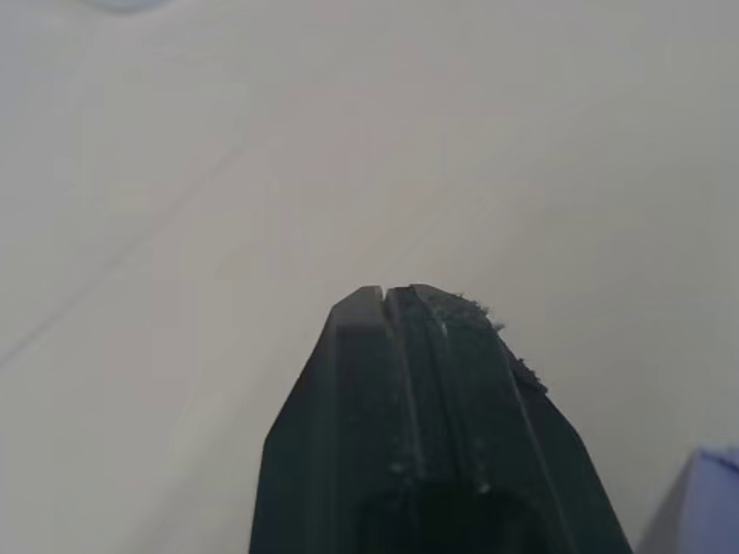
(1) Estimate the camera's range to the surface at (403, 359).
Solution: 68 millimetres.
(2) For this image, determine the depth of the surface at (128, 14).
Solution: 354 millimetres.
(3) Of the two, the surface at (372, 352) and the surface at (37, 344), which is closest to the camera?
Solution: The surface at (372, 352).
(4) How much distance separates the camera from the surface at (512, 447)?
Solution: 60 millimetres.
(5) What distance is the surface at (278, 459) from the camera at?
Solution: 64 millimetres.
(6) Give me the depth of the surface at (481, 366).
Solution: 68 millimetres.
